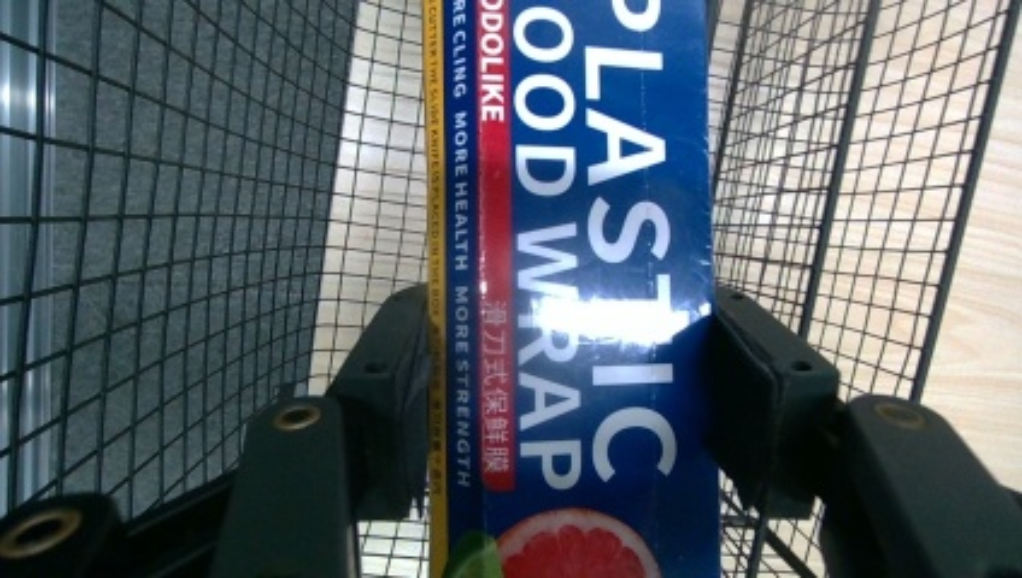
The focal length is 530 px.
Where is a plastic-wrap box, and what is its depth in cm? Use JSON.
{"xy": [572, 470], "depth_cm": 8.3}
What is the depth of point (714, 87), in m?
0.30
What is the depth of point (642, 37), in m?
0.09
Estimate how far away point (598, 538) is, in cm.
8.2
